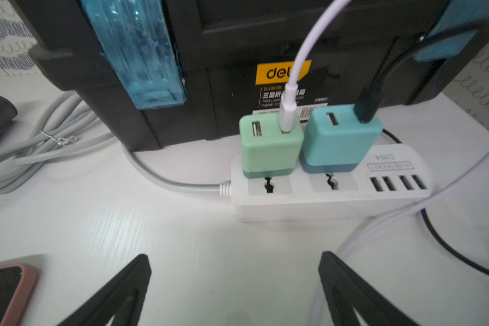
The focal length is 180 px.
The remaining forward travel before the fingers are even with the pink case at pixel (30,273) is 2.8 centimeters.
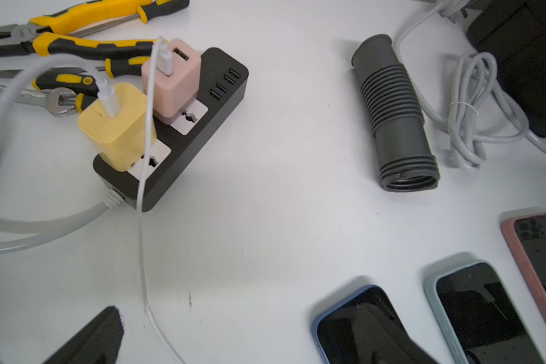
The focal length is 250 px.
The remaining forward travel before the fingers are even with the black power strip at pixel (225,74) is 18.3 centimeters.
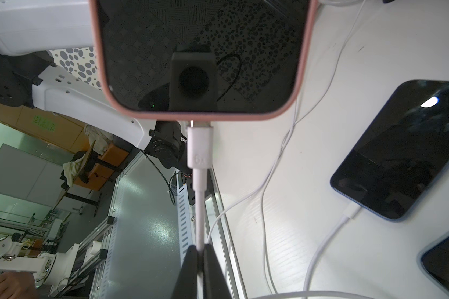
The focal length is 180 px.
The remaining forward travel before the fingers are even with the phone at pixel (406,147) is 11.2 centimeters.
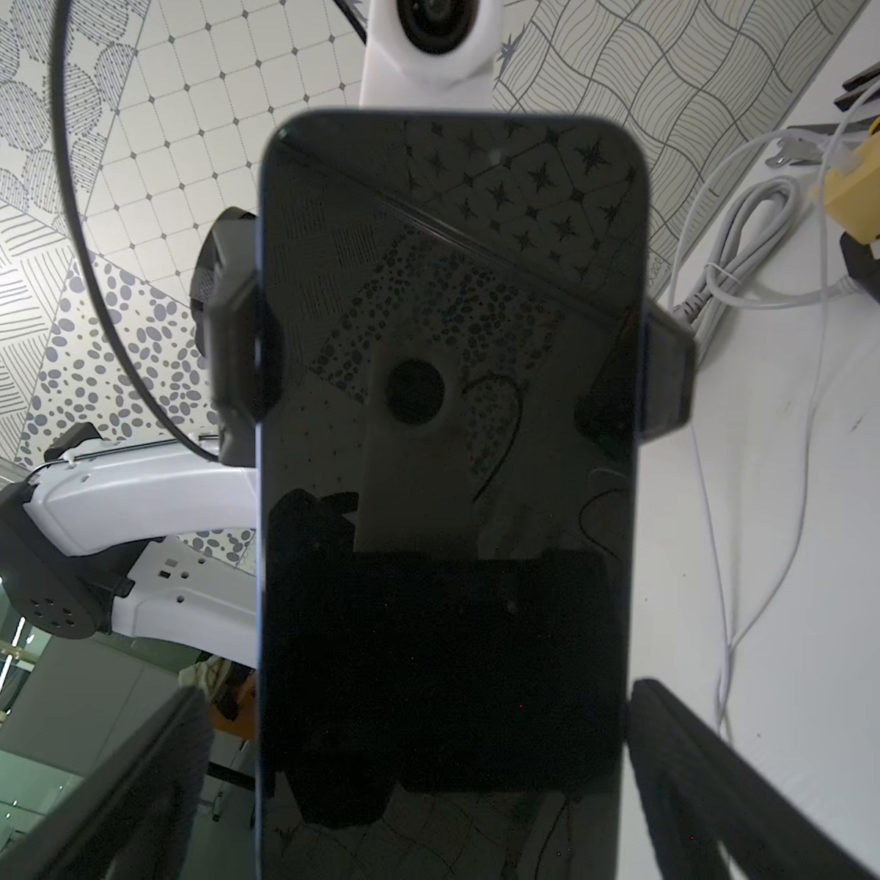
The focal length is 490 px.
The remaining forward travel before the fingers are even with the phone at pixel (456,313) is 2.5 centimeters.
